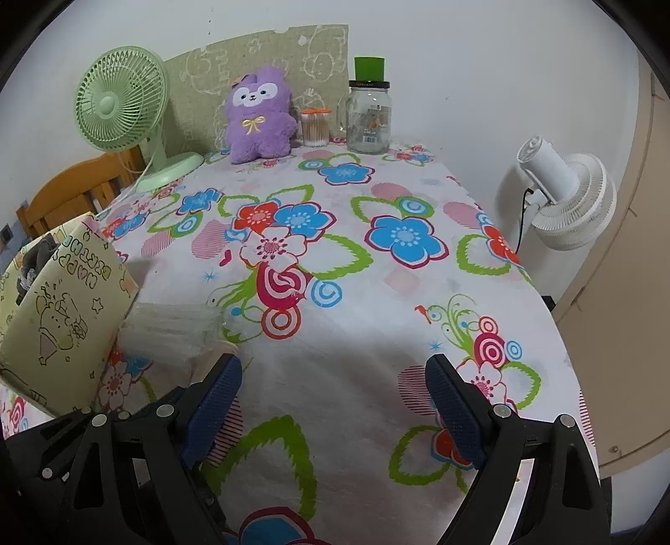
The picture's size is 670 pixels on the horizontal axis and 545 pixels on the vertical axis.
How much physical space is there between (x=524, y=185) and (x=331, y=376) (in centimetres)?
79.5

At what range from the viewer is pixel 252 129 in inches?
15.21

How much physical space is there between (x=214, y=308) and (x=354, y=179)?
257 millimetres

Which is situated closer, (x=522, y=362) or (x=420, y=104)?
(x=522, y=362)

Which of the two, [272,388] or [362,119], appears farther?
[362,119]

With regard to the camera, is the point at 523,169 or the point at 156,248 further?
the point at 523,169

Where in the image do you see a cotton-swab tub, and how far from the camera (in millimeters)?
(316, 128), 439 millimeters

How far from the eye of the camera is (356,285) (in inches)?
7.91

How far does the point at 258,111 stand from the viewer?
376 millimetres

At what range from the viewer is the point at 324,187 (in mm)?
325

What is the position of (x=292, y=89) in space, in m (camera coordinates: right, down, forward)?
(-0.088, -0.433, 0.437)

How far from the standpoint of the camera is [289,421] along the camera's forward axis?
0.131 m

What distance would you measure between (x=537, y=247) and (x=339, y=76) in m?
0.882

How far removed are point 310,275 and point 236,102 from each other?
0.417 metres

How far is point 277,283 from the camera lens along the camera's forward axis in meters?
0.205

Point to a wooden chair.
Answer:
[63, 201]

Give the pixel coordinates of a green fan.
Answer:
(122, 105)

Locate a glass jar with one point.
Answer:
[369, 122]

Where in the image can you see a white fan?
(570, 201)

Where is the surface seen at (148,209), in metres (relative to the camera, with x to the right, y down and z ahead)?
(-0.308, -0.130, 0.336)

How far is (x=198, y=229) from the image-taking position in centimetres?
27.2

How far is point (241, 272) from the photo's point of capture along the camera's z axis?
21.7 cm
